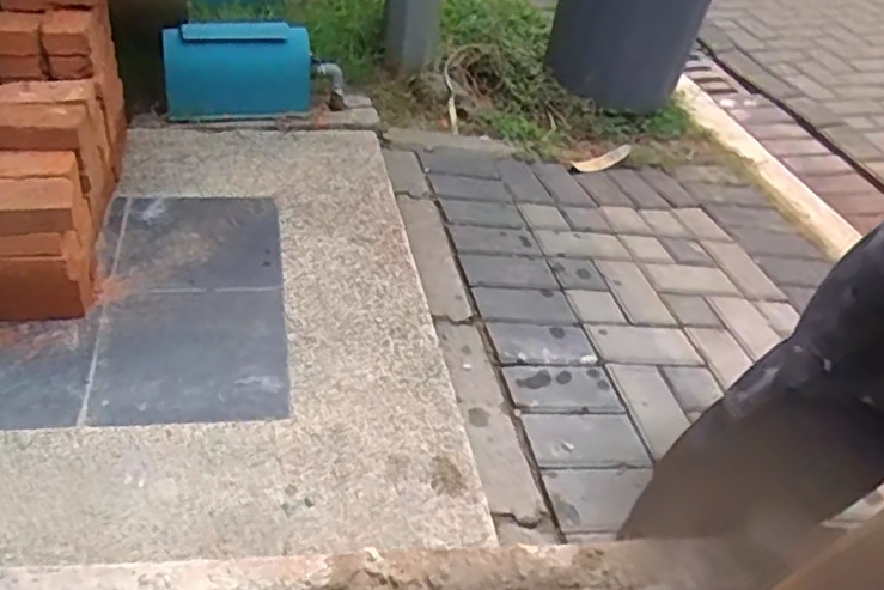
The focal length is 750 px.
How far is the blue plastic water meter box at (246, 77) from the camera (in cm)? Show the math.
Opposite edges: (164, 73), (311, 66)
Actual size ≈ 37.1 cm
Apparent size = sqrt((311 - 164)^2 + (73 - 66)^2) = 147 px
Depth = focal length * actual size / apparent size = 750 * 37.1 / 147 = 189.3 cm
